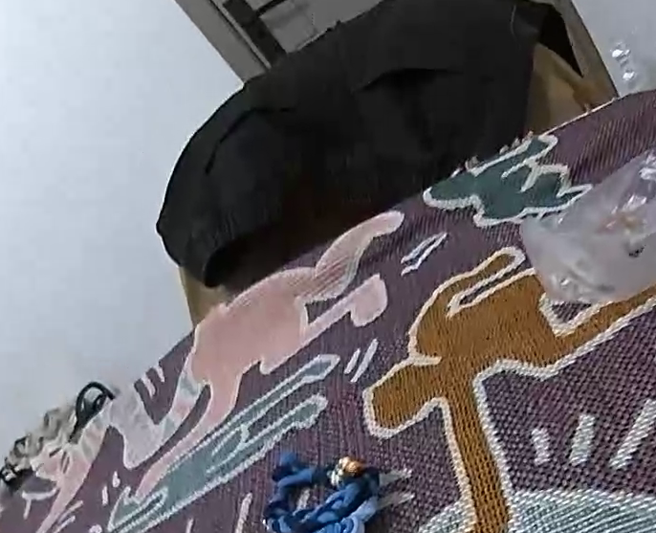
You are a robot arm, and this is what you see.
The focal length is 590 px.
[INFO] deeper of the point at (100, 440) and the point at (416, 522): the point at (100, 440)
[INFO] spatial distance the point at (54, 203) to the point at (416, 522): 178.1 centimeters
[INFO] closer to viewer the point at (470, 23) vs the point at (198, 368): the point at (198, 368)
[INFO] Distance (the point at (278, 54), the point at (470, 23)): 109.7 centimeters
[INFO] closer to camera (the point at (382, 496) vs the point at (54, 203)): the point at (382, 496)
[INFO] the point at (198, 368) / the point at (100, 440) distance: 14.6 centimeters
